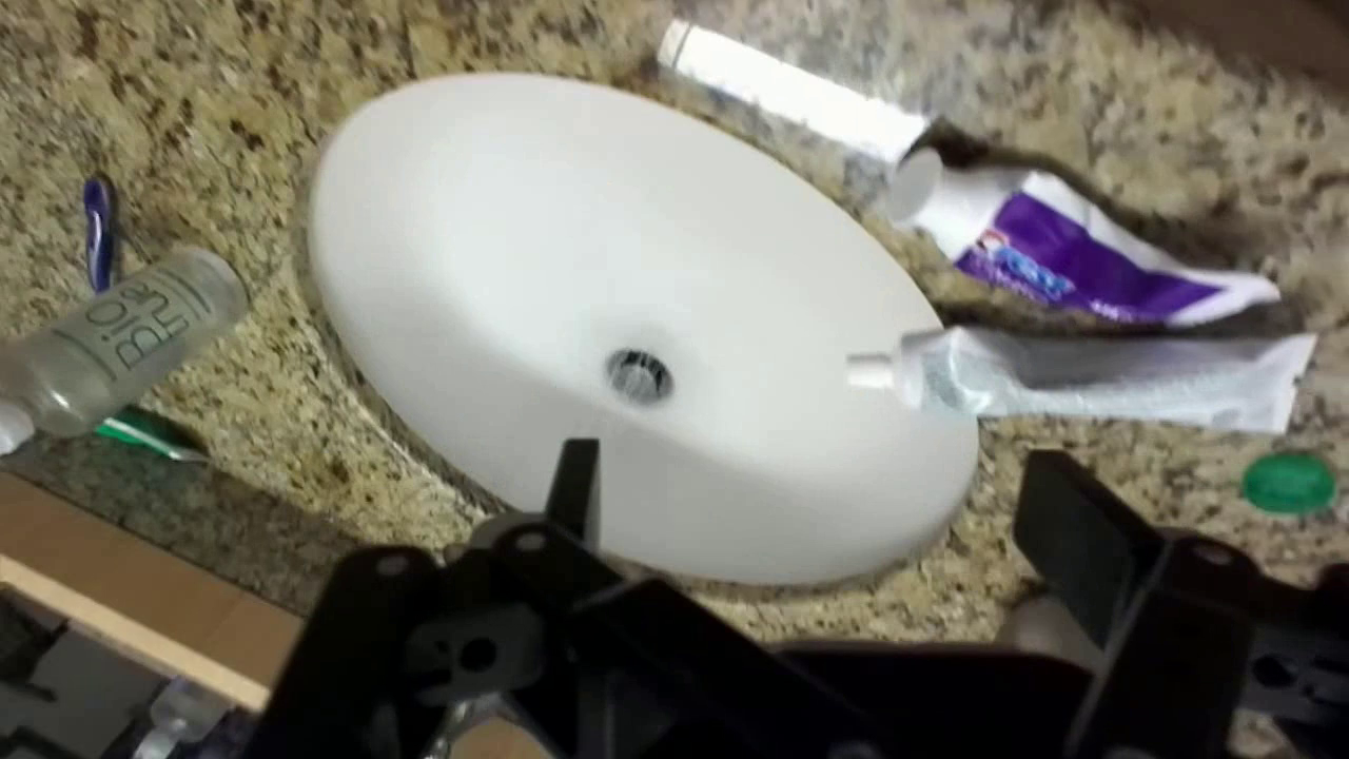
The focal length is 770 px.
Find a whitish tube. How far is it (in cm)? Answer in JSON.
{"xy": [1106, 380], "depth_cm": 32.0}
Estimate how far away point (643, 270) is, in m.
0.407
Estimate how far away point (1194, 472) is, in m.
0.365
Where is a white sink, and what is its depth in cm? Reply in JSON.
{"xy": [505, 210], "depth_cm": 41.1}
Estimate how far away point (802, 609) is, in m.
0.522
